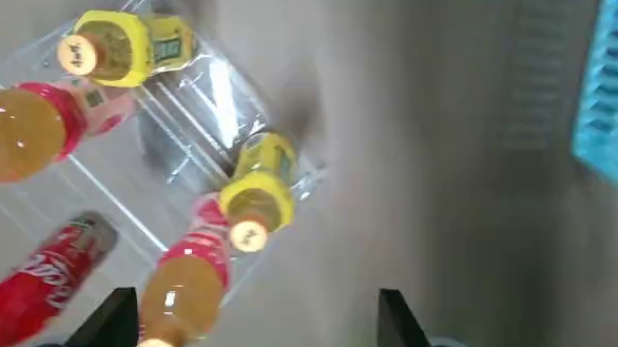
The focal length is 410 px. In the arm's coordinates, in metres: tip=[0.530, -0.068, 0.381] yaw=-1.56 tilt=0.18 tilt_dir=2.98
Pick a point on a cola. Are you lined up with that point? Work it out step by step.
Cola: at (27, 288)
Where the gripper would land: (290, 112)
Gap right in the picture ≈ -0.186 m
Gap up in the picture ≈ -0.083 m
Picture right, in the arm's axes = (cos(yaw), sin(yaw)) = (cos(-1.56), sin(-1.56)) = (0.011, -1.000)
Picture up, in the arm's axes = (-sin(yaw), cos(yaw)) = (1.000, 0.011)
Move = gap right × picture right + gap up × picture up = -0.186 × (0.011, -1.000) + (-0.083) × (1.000, 0.011) = (-0.085, 0.185) m
Goal = tip + move = (0.530, -0.068) + (-0.085, 0.185) = (0.445, 0.117) m
Distance to move = √((-0.085)² + 0.185²) = 0.204 m
Lined up (within 0.02 m)? 0.204 ≥ 0.02, so no
